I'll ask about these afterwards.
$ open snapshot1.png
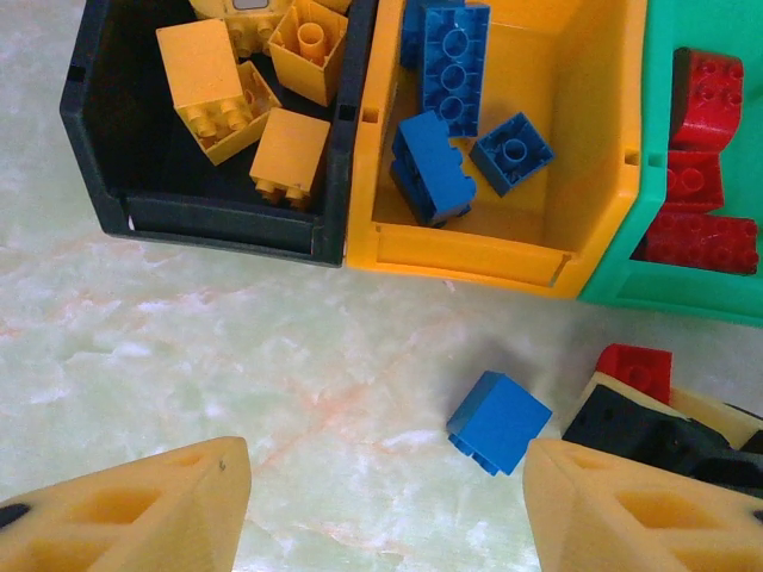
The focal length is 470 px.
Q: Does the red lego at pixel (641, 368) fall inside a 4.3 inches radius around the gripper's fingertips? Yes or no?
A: No
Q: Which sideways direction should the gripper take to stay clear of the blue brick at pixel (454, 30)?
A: left
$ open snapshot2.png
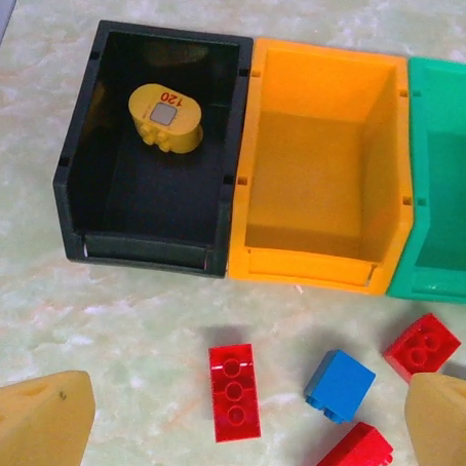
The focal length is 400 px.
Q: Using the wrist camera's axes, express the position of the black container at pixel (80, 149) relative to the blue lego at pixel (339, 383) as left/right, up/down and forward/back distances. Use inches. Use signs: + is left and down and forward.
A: 7.2, -6.5, 0.0
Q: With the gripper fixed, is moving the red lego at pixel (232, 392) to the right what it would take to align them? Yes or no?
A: Yes
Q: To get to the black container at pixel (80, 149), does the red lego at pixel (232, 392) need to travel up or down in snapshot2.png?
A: up
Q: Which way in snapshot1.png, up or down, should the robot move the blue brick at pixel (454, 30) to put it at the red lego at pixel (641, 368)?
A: down
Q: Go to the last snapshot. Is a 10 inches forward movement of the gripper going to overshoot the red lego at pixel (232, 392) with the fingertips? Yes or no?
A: Yes
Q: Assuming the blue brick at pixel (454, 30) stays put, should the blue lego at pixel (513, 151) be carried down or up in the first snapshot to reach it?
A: up
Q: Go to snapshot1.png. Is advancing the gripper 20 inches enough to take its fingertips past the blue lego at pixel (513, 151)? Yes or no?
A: Yes
